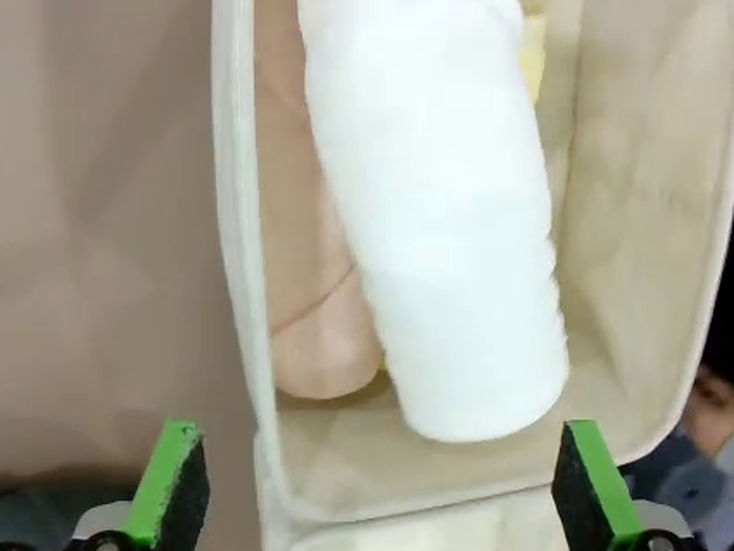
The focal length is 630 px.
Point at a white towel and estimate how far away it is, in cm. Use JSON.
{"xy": [422, 118], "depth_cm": 20.8}
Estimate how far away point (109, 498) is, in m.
0.37
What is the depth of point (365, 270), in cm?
24.3
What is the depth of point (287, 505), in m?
0.27
